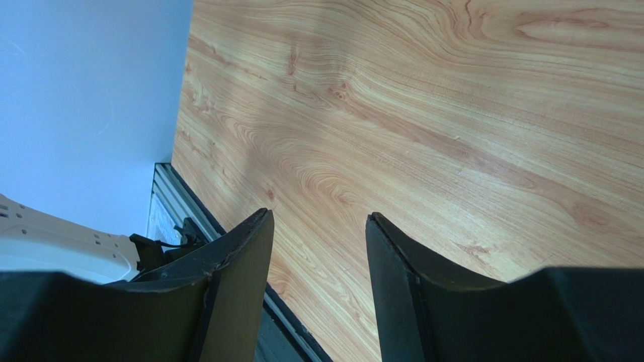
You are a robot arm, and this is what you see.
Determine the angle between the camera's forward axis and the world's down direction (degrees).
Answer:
46
